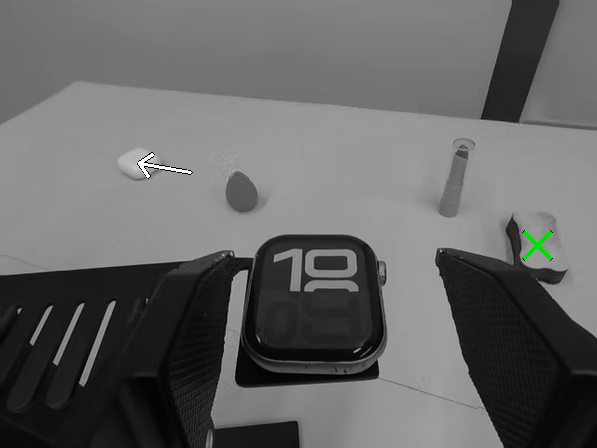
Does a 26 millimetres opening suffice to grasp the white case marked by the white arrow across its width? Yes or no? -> no
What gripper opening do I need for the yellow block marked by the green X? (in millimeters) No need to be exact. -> 43 millimetres
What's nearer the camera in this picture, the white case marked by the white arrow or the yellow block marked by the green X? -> the yellow block
